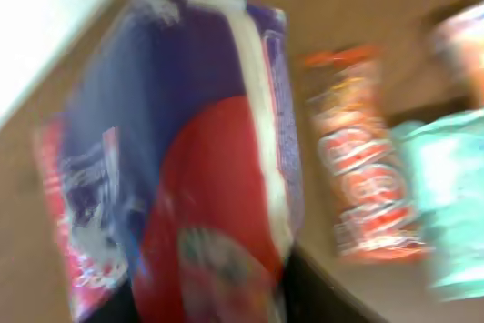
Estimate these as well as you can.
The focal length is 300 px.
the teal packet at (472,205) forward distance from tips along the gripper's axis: 4.2 inches.
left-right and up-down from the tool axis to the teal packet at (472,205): Right: 7.3 inches / down: 1.8 inches.
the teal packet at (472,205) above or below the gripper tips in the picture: Above.
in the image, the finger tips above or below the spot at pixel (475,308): Above.
